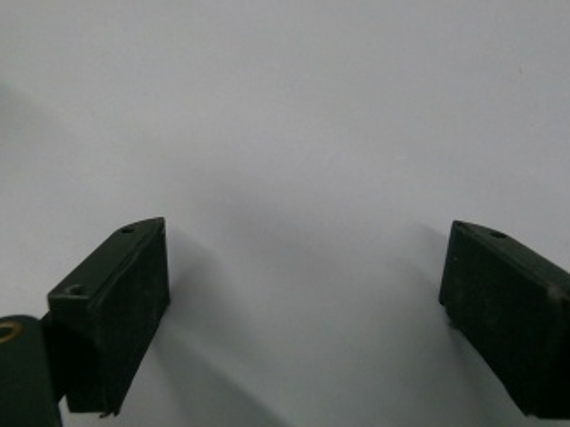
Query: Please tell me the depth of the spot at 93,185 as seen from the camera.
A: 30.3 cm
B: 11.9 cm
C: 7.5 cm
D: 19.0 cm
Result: B
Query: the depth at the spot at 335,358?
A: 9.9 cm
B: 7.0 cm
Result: A
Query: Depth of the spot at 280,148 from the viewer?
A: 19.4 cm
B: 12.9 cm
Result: B
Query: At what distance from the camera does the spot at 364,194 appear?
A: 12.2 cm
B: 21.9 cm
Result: A
